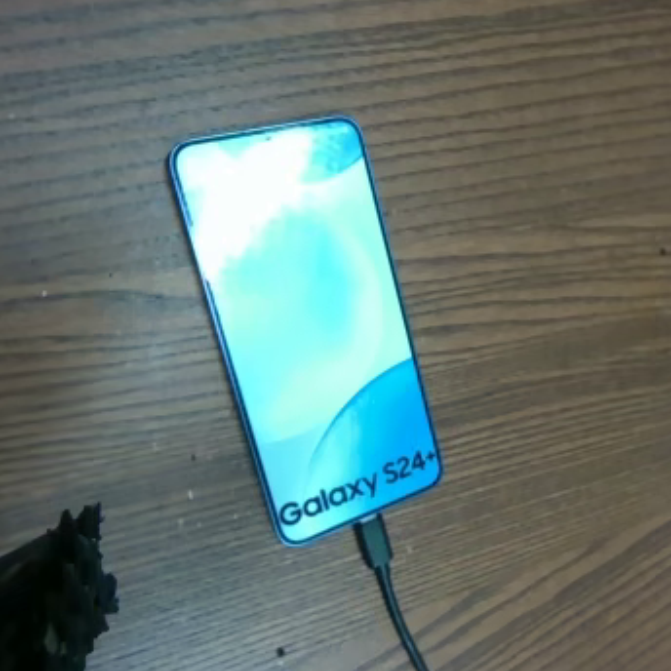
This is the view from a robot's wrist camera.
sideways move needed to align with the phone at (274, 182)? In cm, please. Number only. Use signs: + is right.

-5.0

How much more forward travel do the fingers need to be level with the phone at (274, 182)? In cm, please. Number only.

17.0

